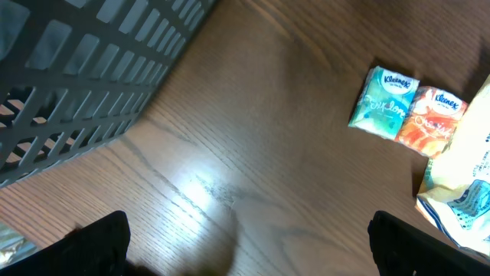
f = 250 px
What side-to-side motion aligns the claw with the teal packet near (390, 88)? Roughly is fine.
From here, 6 in right.

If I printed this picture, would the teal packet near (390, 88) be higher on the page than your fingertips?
Yes.

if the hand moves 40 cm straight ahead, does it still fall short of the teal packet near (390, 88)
No

